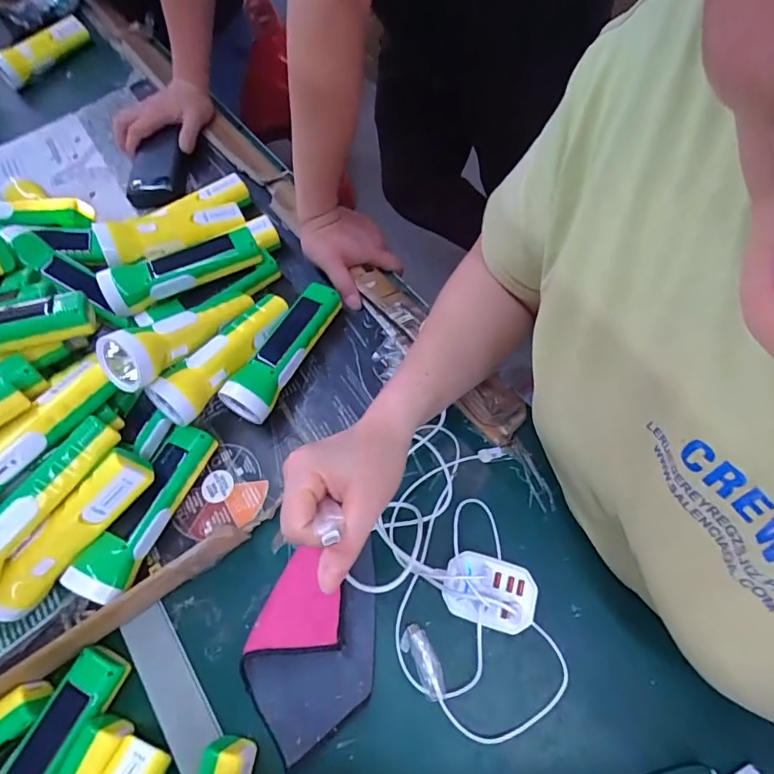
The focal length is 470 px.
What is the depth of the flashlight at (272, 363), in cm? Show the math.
Opposite edges: (336, 291), (234, 413)
Actual span ≈ 16.9 cm
Span in pixels = √((336 − 234)² + (413 − 291)²) = 159 px
Distance = focal length × actual span / span in pixels = 470 × 16.9 / 159 = 50.0 cm
